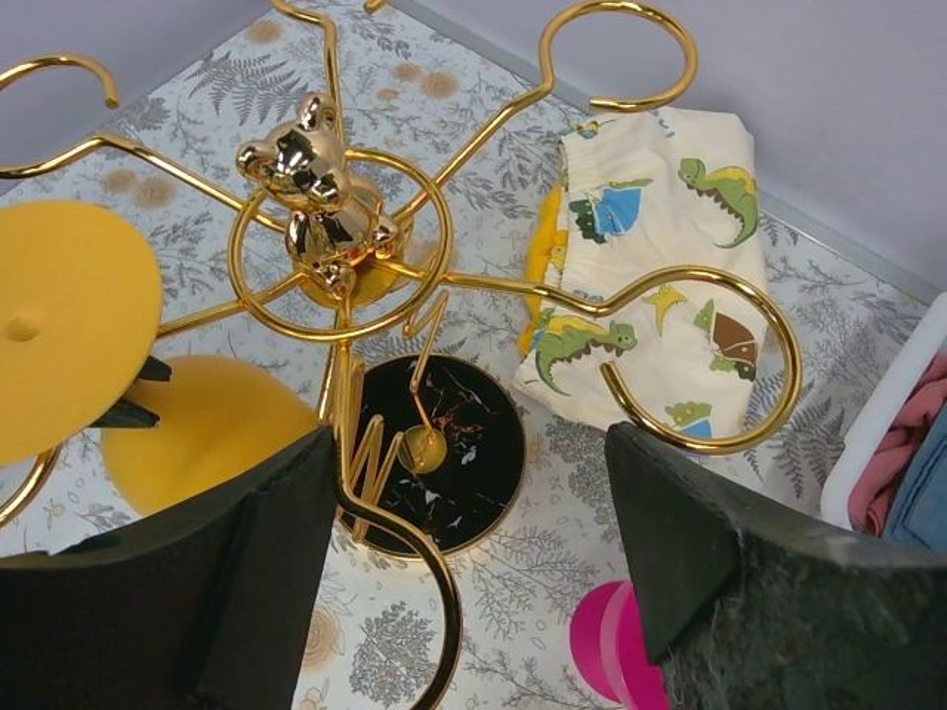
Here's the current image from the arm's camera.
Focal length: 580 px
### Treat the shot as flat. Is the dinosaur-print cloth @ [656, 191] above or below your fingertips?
above

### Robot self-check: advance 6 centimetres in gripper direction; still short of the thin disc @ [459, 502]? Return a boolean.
true

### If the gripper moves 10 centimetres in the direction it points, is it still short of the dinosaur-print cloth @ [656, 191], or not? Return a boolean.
true

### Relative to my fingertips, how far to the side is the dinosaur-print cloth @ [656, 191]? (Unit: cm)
14.4 centimetres right

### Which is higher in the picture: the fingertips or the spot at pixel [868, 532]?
the fingertips

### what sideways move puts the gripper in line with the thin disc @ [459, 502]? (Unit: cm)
1.3 centimetres left

